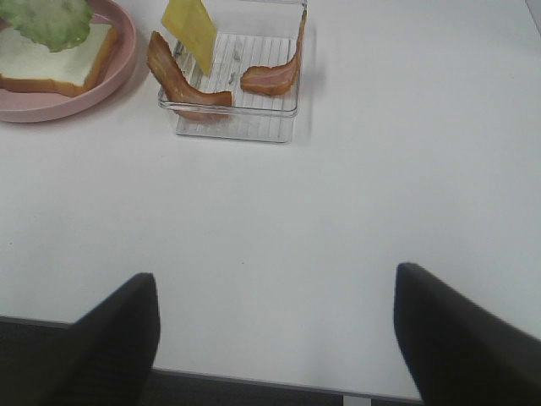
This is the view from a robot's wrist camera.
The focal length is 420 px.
If a robot mixed up left and right and fetched what it thought was the left one of the lettuce and the cheese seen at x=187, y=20 in this image, which would it bring, the cheese or the lettuce?
the cheese
Turning the picture a quarter turn clockwise, is the cheese then above or below the lettuce?
below
Which side, left or right, should the arm veer to avoid clipping the plate seen at x=19, y=107?
right
Seen through the back of a slide of this image, which side holds the plate seen at x=19, y=107, right or left?
right
